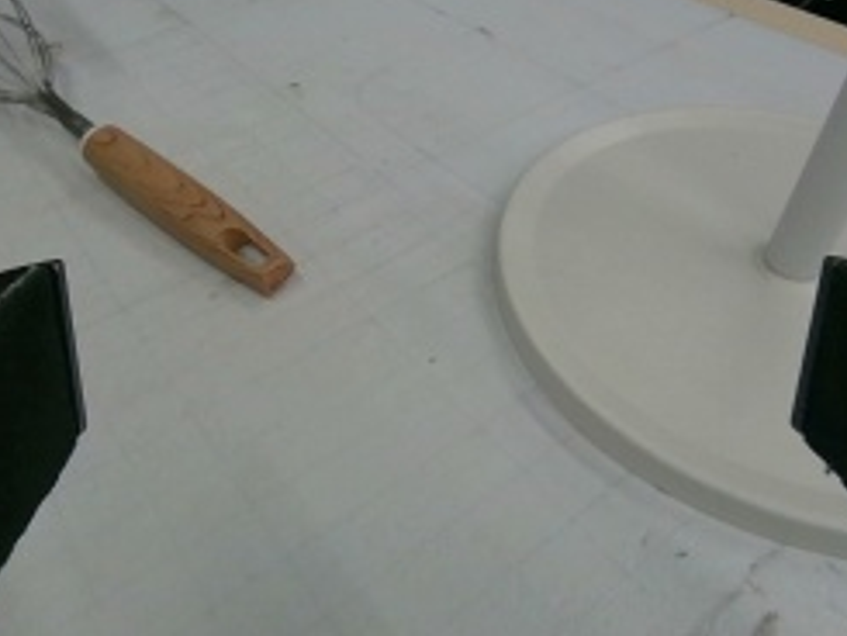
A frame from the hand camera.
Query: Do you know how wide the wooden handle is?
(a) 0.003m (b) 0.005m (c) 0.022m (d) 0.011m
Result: (c)
